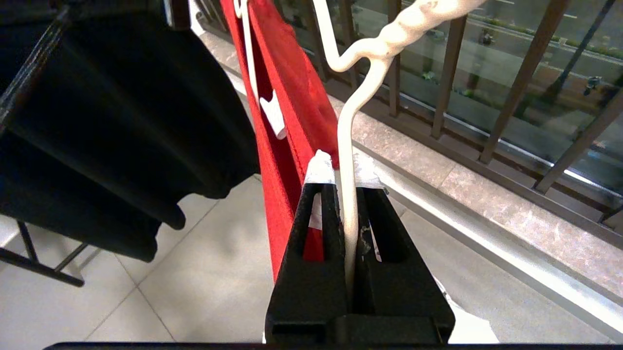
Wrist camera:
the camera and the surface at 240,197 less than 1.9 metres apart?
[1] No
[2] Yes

2

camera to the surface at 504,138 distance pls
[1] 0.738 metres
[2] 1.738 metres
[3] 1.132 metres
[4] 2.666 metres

1

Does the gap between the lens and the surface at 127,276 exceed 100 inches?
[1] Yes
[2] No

2

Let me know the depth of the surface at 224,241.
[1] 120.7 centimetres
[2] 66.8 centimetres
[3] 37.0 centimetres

1

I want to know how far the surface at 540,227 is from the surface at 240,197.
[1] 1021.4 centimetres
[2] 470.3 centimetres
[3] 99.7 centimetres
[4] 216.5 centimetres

3

